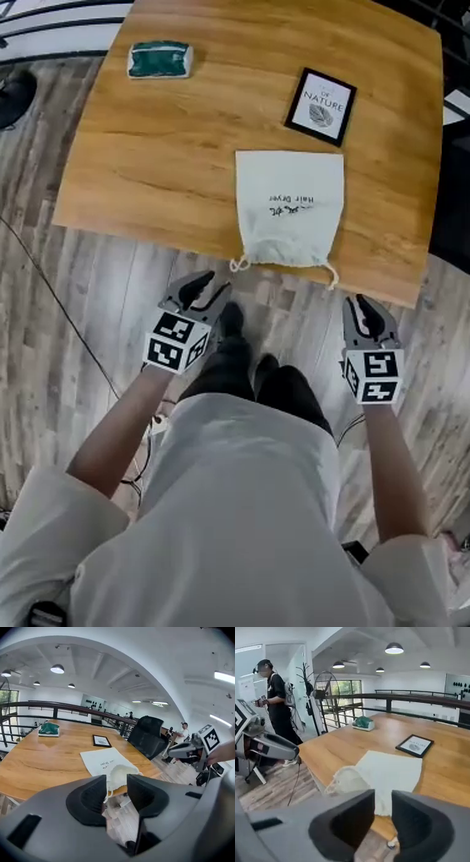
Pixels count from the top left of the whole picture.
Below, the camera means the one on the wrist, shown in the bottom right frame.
What depth does the camera see the bag seen at (390, 772) at?
A) 1.7 ft B) 1.2 ft
=> B
farther from camera: the surface at (381, 718) or the surface at (456, 749)?
A) the surface at (456, 749) B) the surface at (381, 718)
=> B
Between the bag seen at (390, 772) and the surface at (381, 718), how far is it?
A) 2.4 ft B) 8.9 ft C) 4.6 ft
=> A
Looking at this photo, is the surface at (344, 677) or the surface at (400, 772) farther from where the picture was taken?
A) the surface at (344, 677) B) the surface at (400, 772)
=> A
What's the depth to the surface at (429, 656)?
A) 6.7 ft B) 3.7 ft C) 12.0 ft
=> C
